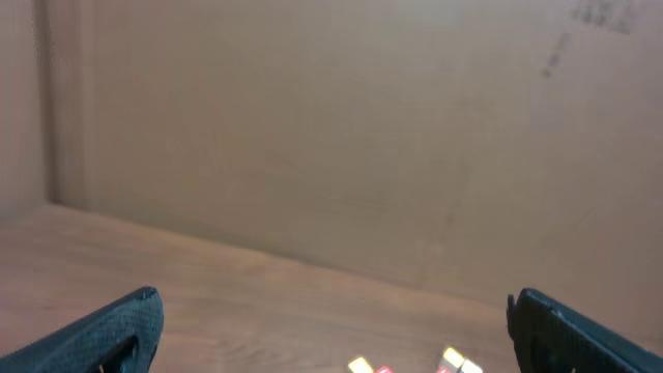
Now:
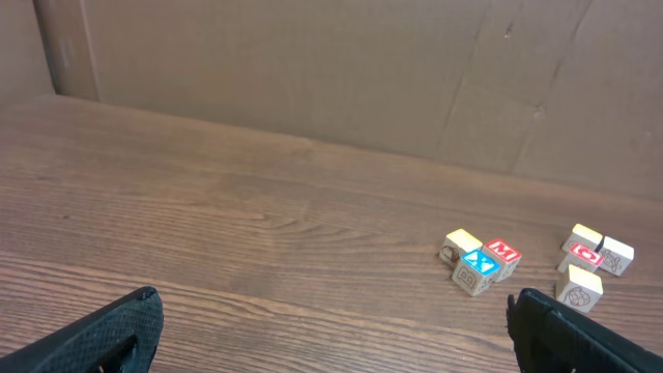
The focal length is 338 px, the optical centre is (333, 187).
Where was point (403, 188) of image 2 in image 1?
[331, 307]
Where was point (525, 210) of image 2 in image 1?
[422, 328]
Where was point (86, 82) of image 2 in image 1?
[80, 192]
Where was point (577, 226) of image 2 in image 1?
[448, 350]
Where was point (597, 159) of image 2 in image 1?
[485, 280]
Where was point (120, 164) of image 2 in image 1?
[108, 287]
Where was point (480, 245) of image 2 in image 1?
[371, 372]
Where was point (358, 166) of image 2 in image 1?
[300, 284]
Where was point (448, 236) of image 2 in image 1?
[349, 365]
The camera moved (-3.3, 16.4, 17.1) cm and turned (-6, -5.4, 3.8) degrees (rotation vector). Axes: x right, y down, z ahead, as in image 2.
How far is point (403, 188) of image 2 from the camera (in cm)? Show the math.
Same point in image 1: (331, 307)
Lens distortion: small
Without the rotation = (331, 307) rotated by (6, 5.4, -3.8) degrees = (369, 268)
Shift in y = 268 − 188 = 80 px
Pixels from centre = 268 − 187 = 81 px
Depth = (focal length × move down − pixels from centre × move ahead) / shift = (338 × 16.4 − 81 × 17.1) / 80 = (5543.2 − 1385.1) / 80 = 4158.1 / 80 = 52.0 cm
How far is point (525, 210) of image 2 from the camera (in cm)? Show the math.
Same point in image 1: (422, 328)
Lens distortion: small
Without the rotation = (422, 328) rotated by (6, 5.4, -3.8) degrees = (461, 285)
Shift in y = 285 − 210 = 75 px
Pixels from centre = 285 − 187 = 98 px
Depth = (focal length × move down − pixels from centre × move ahead) / shift = (338 × 16.4 − 98 × 17.1) / 75 = (5543.2 − 1675.8) / 75 = 3867.4 / 75 = 51.6 cm
